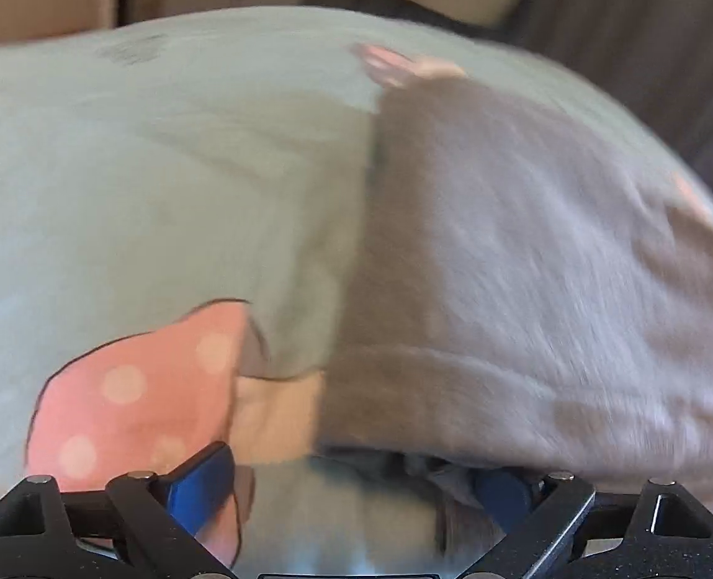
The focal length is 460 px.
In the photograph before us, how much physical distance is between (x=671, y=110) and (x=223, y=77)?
4.240 feet

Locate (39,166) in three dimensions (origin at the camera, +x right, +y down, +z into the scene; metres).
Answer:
(-0.158, -0.067, 0.193)

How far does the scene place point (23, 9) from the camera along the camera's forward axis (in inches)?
45.27

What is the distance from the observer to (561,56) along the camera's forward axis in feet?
4.349

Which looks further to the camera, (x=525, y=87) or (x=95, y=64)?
(x=525, y=87)

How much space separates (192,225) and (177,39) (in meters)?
0.208

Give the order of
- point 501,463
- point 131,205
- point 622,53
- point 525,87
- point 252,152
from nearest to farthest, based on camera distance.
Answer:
point 501,463 < point 131,205 < point 252,152 < point 525,87 < point 622,53

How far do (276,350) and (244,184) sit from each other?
0.093 m

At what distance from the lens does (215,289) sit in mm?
175

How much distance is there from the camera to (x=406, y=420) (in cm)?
12.0

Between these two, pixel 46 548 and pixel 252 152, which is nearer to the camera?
pixel 46 548

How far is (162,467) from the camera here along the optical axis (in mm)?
127

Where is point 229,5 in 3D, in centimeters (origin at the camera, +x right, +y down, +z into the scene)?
(-36.0, -84.1, 115.8)

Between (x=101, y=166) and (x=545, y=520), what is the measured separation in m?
0.230

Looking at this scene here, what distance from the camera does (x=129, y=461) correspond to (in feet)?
0.410

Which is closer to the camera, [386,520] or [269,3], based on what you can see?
[386,520]

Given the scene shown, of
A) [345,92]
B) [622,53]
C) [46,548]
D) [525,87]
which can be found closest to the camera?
[46,548]

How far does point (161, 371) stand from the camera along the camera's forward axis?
148mm

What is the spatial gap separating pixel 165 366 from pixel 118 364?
0.056 feet

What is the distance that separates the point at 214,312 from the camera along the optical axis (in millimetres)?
169

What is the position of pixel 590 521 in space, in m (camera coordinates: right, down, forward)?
(0.050, 0.047, 0.081)

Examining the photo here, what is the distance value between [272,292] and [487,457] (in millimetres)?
103

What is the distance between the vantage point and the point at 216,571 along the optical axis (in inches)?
2.39
